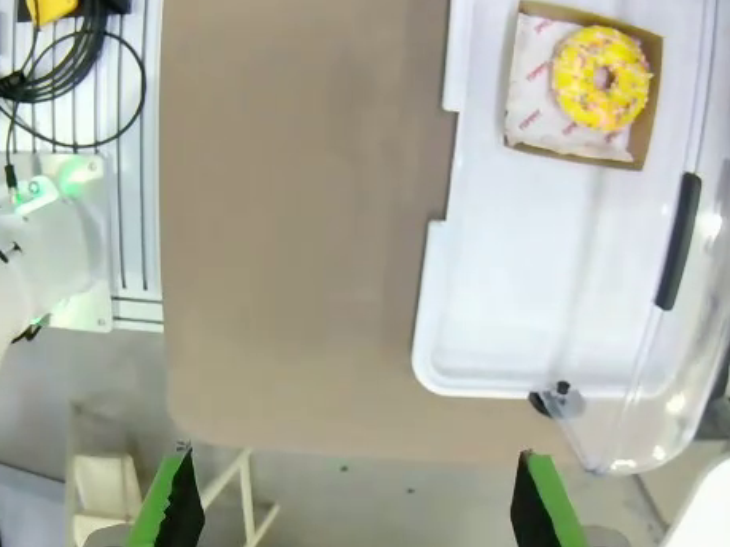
The scene depth at pixel x=283, y=161 is 51.3 cm.
In this photo, of pixel x=722, y=323 and pixel x=635, y=217, the more distant one is pixel x=635, y=217.
From the viewpoint of this photo, pixel x=333, y=220 is 53.5 cm away.
In this image, the depth of pixel x=716, y=255 is roughly 53.0 cm.
Pixel x=59, y=458 has a depth from the camera of 172.0 cm.
Between pixel x=59, y=458 and pixel x=668, y=218, the distance is 192.8 cm.
